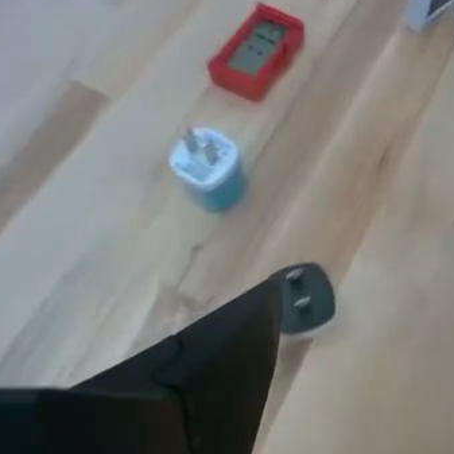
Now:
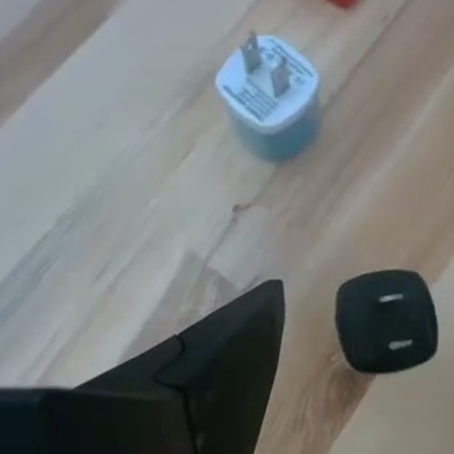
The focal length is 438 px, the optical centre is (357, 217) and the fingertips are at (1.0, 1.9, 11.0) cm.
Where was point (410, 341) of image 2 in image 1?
[309, 298]
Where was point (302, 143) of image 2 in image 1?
[236, 197]
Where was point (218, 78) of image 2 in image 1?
[171, 160]
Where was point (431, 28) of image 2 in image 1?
[320, 106]
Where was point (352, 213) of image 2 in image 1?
[278, 239]
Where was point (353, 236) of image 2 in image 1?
[280, 255]
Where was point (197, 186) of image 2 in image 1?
[164, 237]
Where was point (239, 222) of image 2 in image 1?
[197, 258]
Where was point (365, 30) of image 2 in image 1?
[273, 114]
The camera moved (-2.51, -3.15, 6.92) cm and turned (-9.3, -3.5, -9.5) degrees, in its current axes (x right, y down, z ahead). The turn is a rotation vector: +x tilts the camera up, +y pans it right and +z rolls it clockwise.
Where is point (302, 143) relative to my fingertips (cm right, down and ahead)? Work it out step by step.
Same point in image 1: (236, 197)
Lens distortion: small
Corrected for the turn = (236, 197) rotated by (9.3, 3.5, 9.5) degrees = (273, 108)
Shift in y = 108 − 143 = -35 px
Pixels from centre = 108 − 217 = -109 px
Depth = (focal length × move down − pixels from centre × move ahead) ÷ shift = (438 × (-3.15) − (-109) × 6.92) ÷ (-35) = (-1379.7 − (-754.28)) ÷ (-35) = -625.42 ÷ (-35) = 17.9 cm
Right of the camera = (x − centre x) × depth ÷ focal length = (302 − 357) × 17.9 ÷ 438 = -2.2 cm
Down from the camera = (y − centre y) × depth ÷ focal length = (143 − 217) × 17.9 ÷ 438 = -3.0 cm
From the fingertips = (right, down, depth) − fingertips = (-2.2, -3.0, 17.9) − (1.0, 1.9, 11.0) = (-3.2, -4.9, 6.9) cm
Would the fingertips close on that exact spot? no
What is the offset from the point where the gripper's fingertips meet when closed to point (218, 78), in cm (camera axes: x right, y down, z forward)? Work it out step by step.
Same point in image 1: (171, 160)
Lens distortion: small
Corrected for the turn = (171, 160) rotated by (9.3, 3.5, 9.5) degrees = (213, 59)
Shift in y = 59 − 78 = -19 px
Pixels from centre = 59 − 217 = -158 px
Depth = (focal length × move down − pixels from centre × move ahead) ÷ shift = (438 × (-3.15) − (-158) × 6.92) ÷ (-19) = (-1379.7 − (-1093.36)) ÷ (-19) = -286.34 ÷ (-19) = 15.1 cm
Right of the camera = (x − centre x) × depth ÷ focal length = (218 − 357) × 15.1 ÷ 438 = -4.8 cm
Down from the camera = (y − centre y) × depth ÷ focal length = (78 − 217) × 15.1 ÷ 438 = -4.8 cm
From the fingertips = (right, down, depth) − fingertips = (-4.8, -4.8, 15.1) − (1.0, 1.9, 11.0) = (-5.8, -6.7, 4.1) cm
Would the fingertips close on that exact spot? no
